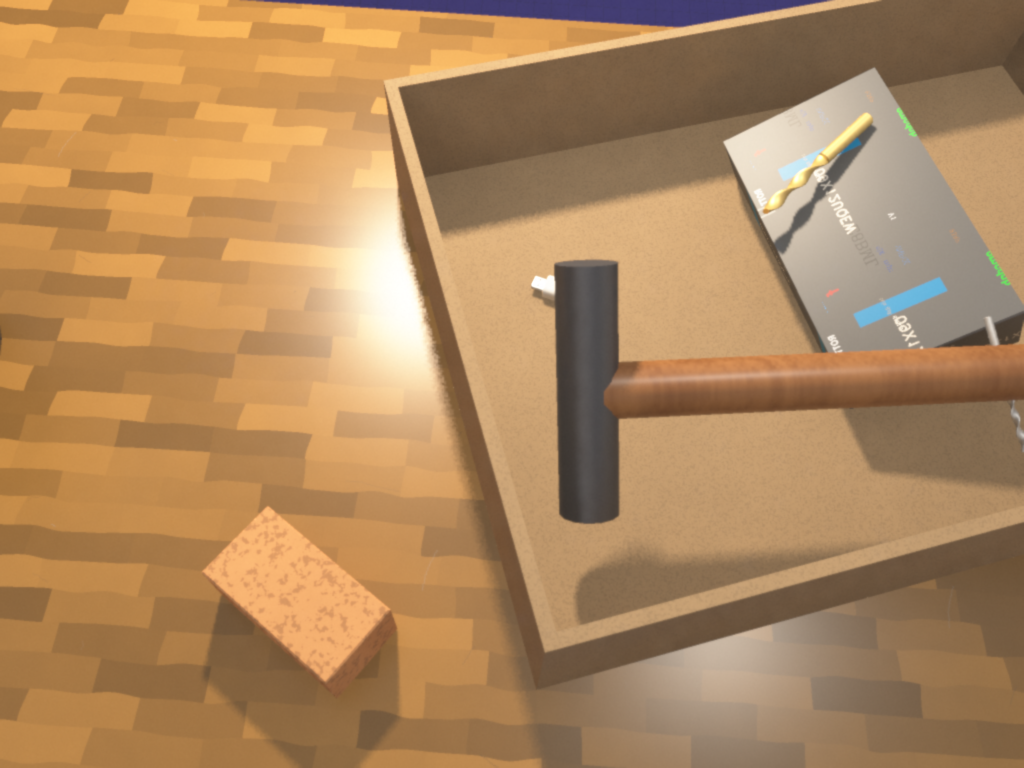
[INFO] distance from camera to pixel <937, 112>: 57.5 centimetres
[INFO] closest to lens, the box located at <302, 600> or pixel <883, 469>: the box located at <302, 600>
[INFO] the box located at <302, 600> / pixel <1004, 371> distance: 31.3 centimetres
[INFO] range to the hammer located at <723, 384>: 38.9 centimetres
[INFO] depth reading for pixel <1004, 371>: 39.5 centimetres
